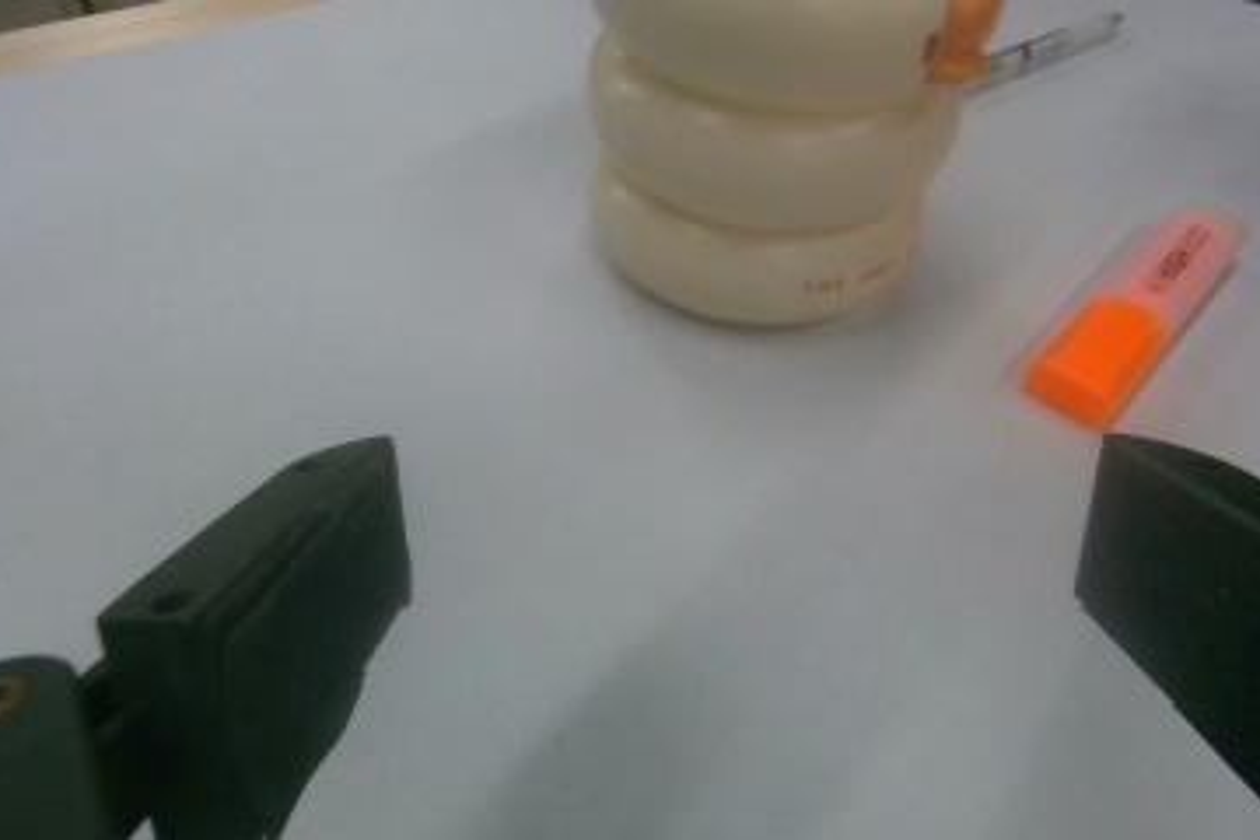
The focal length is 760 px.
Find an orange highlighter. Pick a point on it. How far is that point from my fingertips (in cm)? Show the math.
Where the fingertips would meet: pixel (733, 470), depth ≈ 11.4 cm
Orange highlighter: pixel (1093, 362), depth ≈ 20.2 cm
Ahead = object depth - fingertip depth = 20.2 - 11.4 = 8.8 cm
Right of the fingertips ≈ 10.4 cm
Down from the fingertips ≈ -2.3 cm
Straight-line distance = √(ahead² + right² + down²) = √(8.8² + 10.4² + (-2.3)²) = 13.8 cm
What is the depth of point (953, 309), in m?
0.235
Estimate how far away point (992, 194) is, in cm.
28.0
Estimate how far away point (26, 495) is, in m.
0.171
